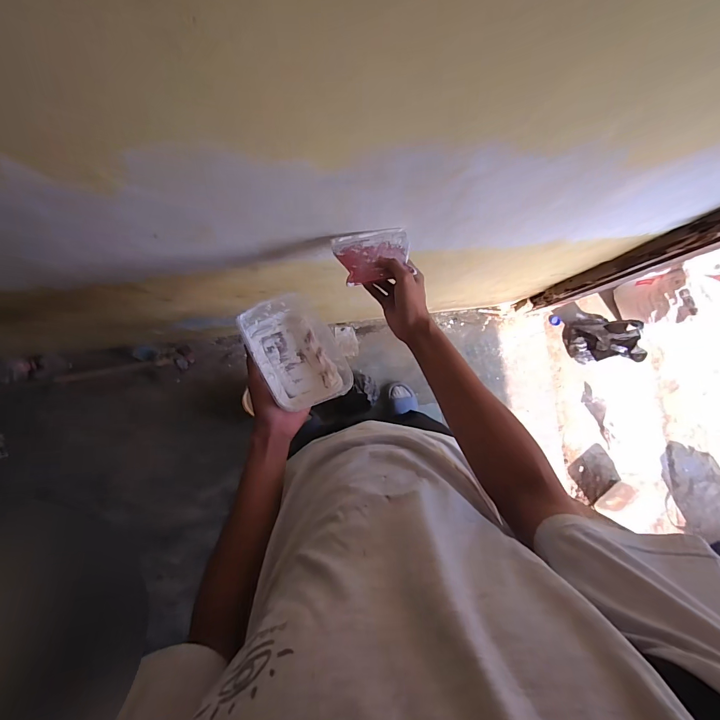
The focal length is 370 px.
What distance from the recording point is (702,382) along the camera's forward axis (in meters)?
1.477

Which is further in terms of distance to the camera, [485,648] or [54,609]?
[54,609]

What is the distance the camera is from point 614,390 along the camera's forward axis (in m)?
1.484

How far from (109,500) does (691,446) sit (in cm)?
233.1

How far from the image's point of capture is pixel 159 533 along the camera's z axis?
136.5cm

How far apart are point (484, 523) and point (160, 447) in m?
1.404

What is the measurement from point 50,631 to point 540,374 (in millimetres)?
1971

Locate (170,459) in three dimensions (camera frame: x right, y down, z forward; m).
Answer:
(-0.735, 0.386, 1.415)

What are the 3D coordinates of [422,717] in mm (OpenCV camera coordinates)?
(31, 174, 178)

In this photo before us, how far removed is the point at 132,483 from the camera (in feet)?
4.574

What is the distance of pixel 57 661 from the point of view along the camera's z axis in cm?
120.7

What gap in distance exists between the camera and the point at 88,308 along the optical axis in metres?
0.939

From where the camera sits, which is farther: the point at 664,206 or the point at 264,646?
the point at 664,206

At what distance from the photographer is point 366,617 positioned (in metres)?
0.244

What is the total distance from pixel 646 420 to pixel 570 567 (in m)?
1.590

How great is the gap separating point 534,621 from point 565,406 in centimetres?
150.0

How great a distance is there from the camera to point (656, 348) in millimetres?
1510

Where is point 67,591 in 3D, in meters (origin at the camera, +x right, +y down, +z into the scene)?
(-1.031, 0.816, 1.285)

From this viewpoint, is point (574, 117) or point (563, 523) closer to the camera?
point (563, 523)

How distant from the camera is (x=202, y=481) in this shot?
143.8 centimetres

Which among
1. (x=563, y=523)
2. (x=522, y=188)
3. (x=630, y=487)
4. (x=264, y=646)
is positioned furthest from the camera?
(x=630, y=487)

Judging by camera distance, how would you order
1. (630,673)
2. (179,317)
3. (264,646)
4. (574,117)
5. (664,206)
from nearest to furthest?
(630,673)
(264,646)
(574,117)
(664,206)
(179,317)

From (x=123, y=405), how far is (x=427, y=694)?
1.550m
